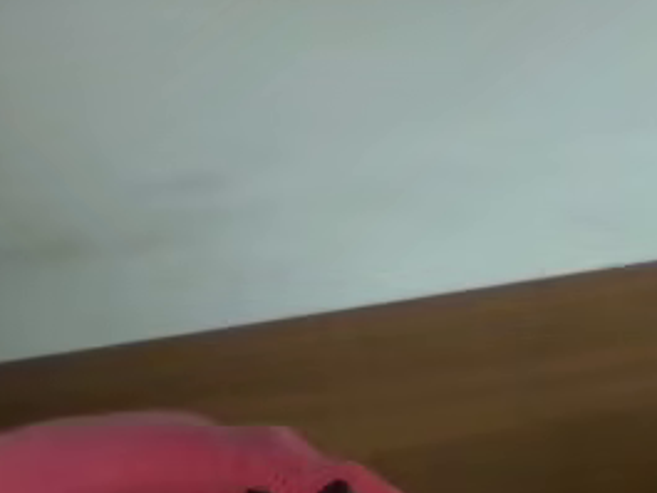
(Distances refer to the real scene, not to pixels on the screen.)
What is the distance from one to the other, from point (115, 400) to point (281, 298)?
0.552 feet

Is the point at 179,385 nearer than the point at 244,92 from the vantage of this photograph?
No

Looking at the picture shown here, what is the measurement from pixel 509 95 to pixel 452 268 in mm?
183

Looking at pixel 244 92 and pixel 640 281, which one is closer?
pixel 244 92

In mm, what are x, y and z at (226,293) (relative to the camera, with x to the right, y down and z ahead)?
(-90, 41, 707)

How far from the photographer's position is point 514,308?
720 millimetres

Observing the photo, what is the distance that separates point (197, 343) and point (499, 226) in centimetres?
28.6

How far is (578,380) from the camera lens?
0.661m

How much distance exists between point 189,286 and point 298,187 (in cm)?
14.1

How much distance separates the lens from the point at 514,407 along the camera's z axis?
65.0 cm

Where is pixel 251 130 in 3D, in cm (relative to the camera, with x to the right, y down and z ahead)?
(-5.7, -8.6, 59.2)

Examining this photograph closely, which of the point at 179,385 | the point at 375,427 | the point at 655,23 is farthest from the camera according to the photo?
the point at 179,385

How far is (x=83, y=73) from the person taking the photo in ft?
1.779

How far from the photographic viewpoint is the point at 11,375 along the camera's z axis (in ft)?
2.364

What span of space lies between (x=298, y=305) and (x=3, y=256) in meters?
0.255

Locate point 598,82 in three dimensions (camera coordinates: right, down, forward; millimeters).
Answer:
(200, -121, 599)

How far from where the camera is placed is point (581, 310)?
0.713 meters

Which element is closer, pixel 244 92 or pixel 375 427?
pixel 244 92

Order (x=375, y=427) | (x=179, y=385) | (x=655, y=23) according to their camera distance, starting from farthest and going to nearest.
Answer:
(x=179, y=385) → (x=375, y=427) → (x=655, y=23)

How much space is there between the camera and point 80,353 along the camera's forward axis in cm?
73.2

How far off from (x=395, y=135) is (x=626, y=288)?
0.894 feet

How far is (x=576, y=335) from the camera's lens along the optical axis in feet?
2.276

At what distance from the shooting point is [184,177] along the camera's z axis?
614mm
